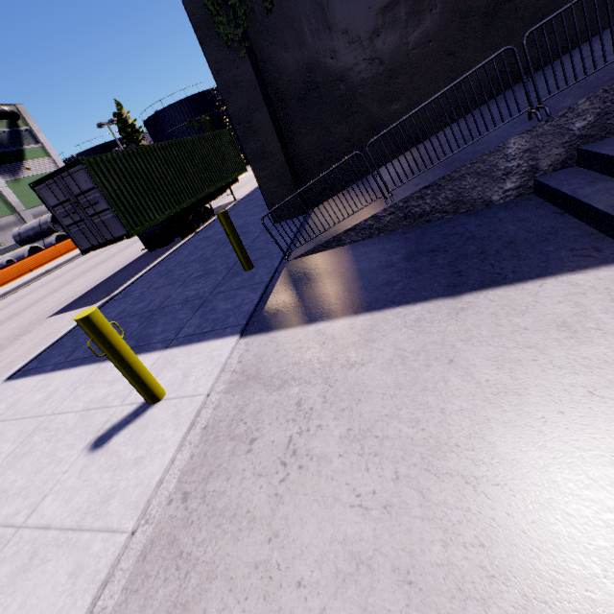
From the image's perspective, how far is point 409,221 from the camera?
504cm

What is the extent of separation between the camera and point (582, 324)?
2.35 meters

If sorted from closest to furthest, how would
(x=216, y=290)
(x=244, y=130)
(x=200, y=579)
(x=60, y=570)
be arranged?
(x=200, y=579), (x=60, y=570), (x=216, y=290), (x=244, y=130)

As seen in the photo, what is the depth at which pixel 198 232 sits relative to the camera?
11.9 metres

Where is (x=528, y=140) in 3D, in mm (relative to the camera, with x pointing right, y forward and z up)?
(3016, 4188, 2270)

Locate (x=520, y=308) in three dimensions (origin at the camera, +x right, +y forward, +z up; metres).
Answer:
(1.89, 2.72, -0.01)

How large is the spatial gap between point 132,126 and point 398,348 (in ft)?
218

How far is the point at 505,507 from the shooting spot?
5.21ft

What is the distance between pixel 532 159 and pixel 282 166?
5.32m

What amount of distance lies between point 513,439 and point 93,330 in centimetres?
346

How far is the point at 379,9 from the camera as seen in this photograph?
20.5 feet

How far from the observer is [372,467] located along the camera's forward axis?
2000 mm

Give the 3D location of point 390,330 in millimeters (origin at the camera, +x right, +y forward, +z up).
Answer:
(843, 3084, -236)

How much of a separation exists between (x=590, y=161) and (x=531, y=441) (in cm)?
412

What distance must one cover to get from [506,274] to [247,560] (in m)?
3.32

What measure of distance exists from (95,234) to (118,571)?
10.5 metres

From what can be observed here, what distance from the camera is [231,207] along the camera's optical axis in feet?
48.1

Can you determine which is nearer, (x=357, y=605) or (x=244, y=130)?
(x=357, y=605)

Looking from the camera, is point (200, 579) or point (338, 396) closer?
point (200, 579)

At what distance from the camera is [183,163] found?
1292 centimetres

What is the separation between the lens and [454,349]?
2588 mm

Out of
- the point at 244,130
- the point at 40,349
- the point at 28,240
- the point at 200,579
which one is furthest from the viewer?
the point at 28,240

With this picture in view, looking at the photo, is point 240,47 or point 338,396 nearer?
point 338,396
